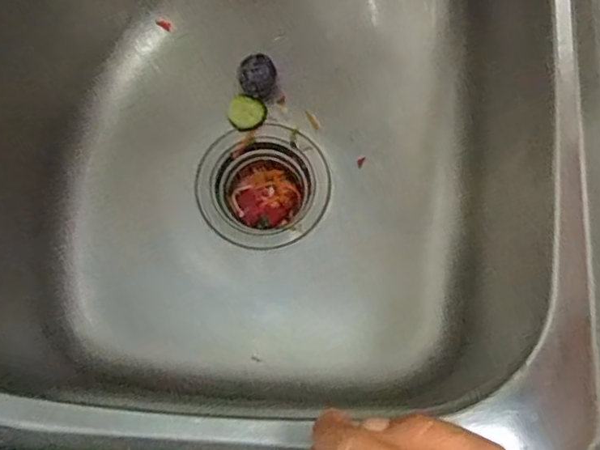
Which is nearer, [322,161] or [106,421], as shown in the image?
[106,421]

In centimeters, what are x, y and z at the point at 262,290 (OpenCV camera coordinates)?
(-3.0, 5.3, 48.7)

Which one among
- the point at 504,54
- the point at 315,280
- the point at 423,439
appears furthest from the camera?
the point at 504,54

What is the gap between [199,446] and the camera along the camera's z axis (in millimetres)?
279

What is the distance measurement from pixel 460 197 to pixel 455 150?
0.04 meters

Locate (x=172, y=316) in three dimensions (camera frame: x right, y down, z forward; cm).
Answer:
(-9.7, 6.9, 46.6)

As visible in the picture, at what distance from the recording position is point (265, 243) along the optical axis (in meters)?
0.50

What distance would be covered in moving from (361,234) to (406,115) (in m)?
0.12

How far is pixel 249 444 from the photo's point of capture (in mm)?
281

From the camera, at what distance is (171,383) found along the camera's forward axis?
0.44 metres

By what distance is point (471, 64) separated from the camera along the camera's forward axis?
21.60 inches

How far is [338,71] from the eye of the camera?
21.99 inches

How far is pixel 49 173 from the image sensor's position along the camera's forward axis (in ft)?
1.59

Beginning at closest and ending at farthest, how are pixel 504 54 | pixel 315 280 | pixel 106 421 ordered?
1. pixel 106 421
2. pixel 315 280
3. pixel 504 54

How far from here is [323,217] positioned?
50.6cm

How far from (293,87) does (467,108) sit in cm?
15.7

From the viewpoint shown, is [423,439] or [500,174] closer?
[423,439]

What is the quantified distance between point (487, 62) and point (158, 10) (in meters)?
0.30

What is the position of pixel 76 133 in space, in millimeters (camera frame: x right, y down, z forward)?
(-182, -74, 504)

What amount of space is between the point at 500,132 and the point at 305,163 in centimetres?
17.2

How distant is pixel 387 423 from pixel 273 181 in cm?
34.0

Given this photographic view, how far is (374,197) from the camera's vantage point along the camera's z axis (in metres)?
0.51

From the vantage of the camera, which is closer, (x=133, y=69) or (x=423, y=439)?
(x=423, y=439)
